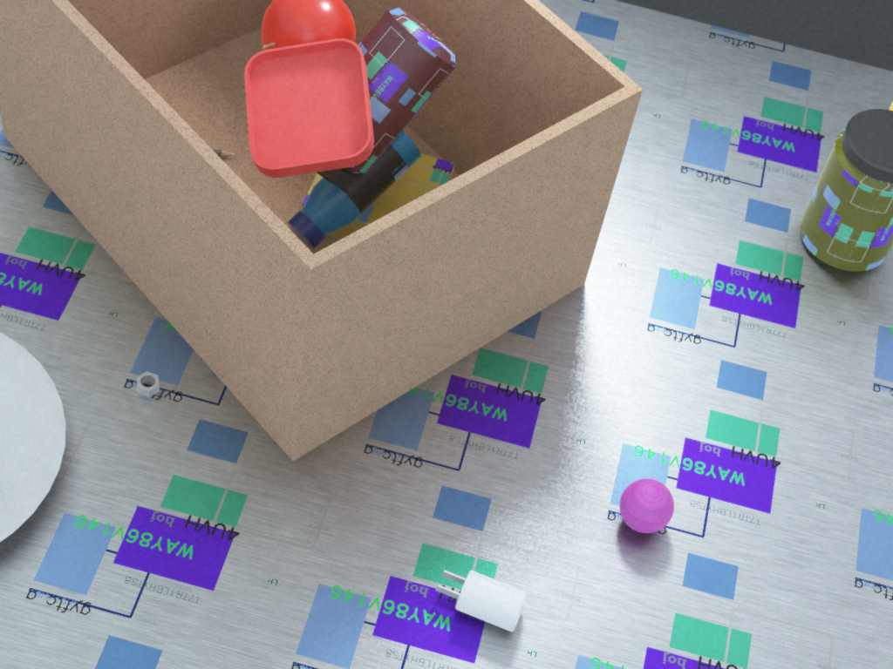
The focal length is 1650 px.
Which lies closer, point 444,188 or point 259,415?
point 444,188

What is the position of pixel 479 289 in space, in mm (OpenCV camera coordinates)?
(24, -33, 1227)

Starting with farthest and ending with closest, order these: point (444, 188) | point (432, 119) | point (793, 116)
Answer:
point (793, 116) → point (432, 119) → point (444, 188)

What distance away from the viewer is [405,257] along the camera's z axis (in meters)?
1.115

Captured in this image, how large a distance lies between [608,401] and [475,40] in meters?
0.303

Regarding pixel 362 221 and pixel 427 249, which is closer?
pixel 427 249

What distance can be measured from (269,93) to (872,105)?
0.619 meters

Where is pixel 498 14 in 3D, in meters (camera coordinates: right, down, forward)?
(0.040, -0.245, 1.261)

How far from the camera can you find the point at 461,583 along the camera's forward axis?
3.791ft

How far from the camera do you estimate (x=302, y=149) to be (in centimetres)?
119.2

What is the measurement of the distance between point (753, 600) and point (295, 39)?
0.531 metres

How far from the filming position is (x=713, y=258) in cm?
139.1

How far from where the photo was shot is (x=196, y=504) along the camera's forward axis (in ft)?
3.873

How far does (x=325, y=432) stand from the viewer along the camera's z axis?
1.217m

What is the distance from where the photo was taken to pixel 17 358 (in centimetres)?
121.7

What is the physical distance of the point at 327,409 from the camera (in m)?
1.193

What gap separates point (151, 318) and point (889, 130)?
60.9 centimetres
